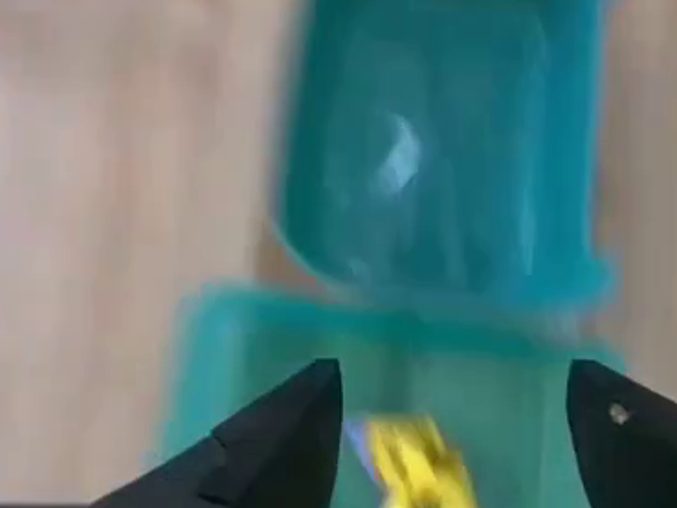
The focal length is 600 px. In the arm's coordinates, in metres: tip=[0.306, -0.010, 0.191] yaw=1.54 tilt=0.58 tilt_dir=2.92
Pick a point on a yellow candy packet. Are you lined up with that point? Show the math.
Yellow candy packet: pixel (413, 485)
Spot straight below the gripper: (380, 409)
Offset right in the picture: about 0.012 m
Offset up in the picture: about -0.034 m
Picture right, in the arm's axes = (cos(yaw), sin(yaw)) = (cos(1.54), sin(1.54)) = (0.031, 1.000)
Picture up, in the arm's axes = (-sin(yaw), cos(yaw)) = (-1.000, 0.031)
Move = offset right * picture right + offset up * picture up = 0.012 * (0.031, 1.000) + (-0.034) * (-1.000, 0.031) = (0.034, 0.011) m
New position = tip + move = (0.306, -0.010) + (0.034, 0.011) = (0.340, 0.001) m
Distance to move = sqrt(0.034^2 + 0.011^2) = 0.036 m
Lined up (within 0.02 m)? 0.036 >= 0.02, so no
